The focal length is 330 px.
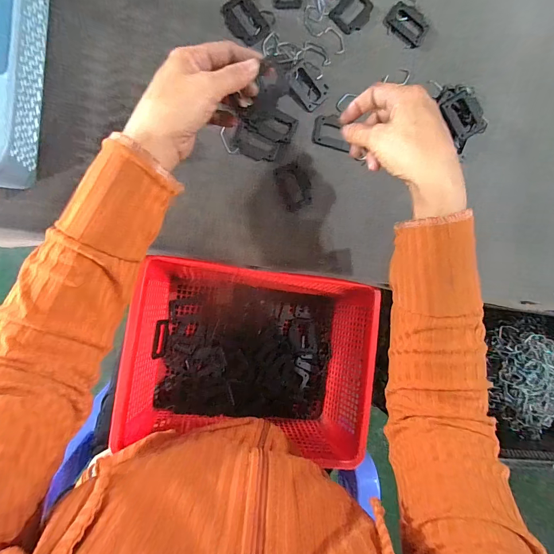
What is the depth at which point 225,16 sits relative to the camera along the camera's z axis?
0.372 metres

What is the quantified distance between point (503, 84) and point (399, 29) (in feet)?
0.507

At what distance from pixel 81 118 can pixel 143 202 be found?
6.55 inches

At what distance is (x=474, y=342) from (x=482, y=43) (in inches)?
15.82

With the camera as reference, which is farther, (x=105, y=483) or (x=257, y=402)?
(x=257, y=402)

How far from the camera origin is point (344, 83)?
39.2 cm

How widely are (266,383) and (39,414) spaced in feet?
0.982

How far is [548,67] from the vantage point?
1.427 feet

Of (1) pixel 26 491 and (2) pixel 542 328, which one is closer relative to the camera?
(1) pixel 26 491

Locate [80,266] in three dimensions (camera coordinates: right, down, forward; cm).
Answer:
(-14.6, -0.7, 24.4)

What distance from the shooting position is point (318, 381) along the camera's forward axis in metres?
0.503

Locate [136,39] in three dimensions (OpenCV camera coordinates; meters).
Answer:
(-0.151, -0.256, 0.354)

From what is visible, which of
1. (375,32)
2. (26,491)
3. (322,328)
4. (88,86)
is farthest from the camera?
(322,328)

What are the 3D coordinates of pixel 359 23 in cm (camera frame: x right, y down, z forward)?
(10.1, -30.8, 39.9)

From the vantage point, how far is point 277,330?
19.48 inches

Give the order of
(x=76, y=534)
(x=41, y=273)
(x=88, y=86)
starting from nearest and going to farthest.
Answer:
(x=76, y=534) < (x=41, y=273) < (x=88, y=86)

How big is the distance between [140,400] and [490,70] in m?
0.620

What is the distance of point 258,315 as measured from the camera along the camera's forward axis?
492 mm

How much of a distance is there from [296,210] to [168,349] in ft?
0.865

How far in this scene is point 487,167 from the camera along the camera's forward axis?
0.424m

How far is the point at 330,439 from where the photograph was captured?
45.5 centimetres

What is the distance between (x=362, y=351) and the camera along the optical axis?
0.436 m

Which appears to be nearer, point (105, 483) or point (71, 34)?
point (105, 483)
